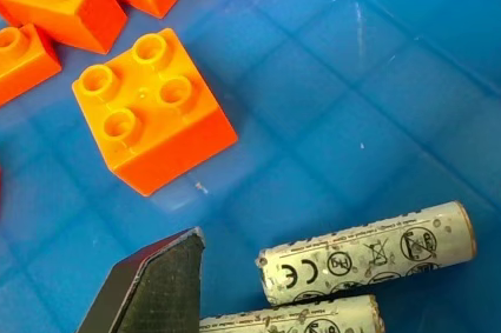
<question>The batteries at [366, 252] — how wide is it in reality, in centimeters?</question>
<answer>1.4 cm</answer>
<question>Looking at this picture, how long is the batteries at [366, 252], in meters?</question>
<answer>0.050 m</answer>
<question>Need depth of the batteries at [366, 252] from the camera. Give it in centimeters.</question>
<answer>10.8 cm</answer>
